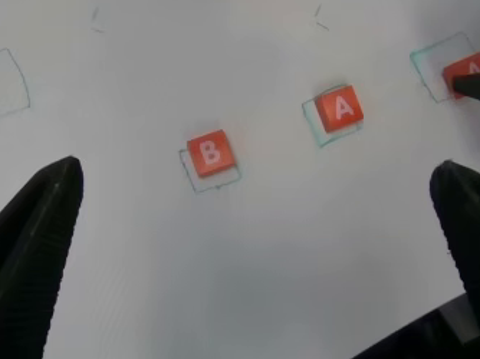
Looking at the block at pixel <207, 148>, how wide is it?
3.1 cm
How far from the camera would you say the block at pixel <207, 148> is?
36.2 cm
